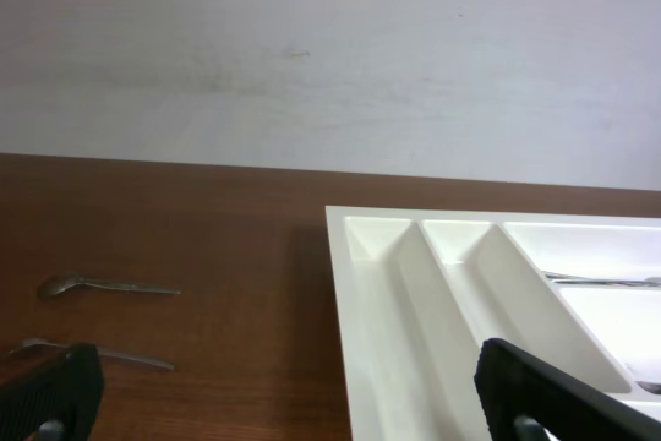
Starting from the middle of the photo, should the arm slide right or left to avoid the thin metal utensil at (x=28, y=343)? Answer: right
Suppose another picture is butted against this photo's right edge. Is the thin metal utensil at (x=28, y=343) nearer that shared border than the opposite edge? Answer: no
